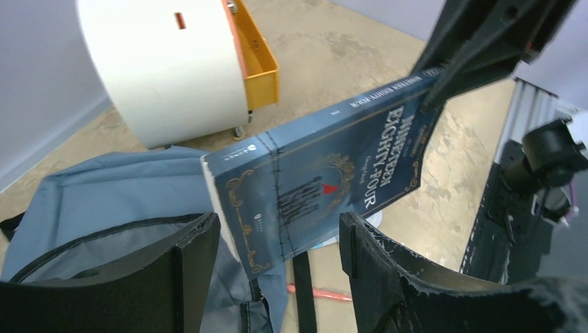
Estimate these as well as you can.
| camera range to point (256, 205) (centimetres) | 20.0 |
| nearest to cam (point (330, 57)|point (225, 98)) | point (225, 98) |
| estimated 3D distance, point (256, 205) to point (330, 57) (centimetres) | 58.5 |
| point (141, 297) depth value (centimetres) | 7.2 |
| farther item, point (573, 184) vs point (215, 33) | point (573, 184) |
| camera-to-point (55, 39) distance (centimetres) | 47.4 |
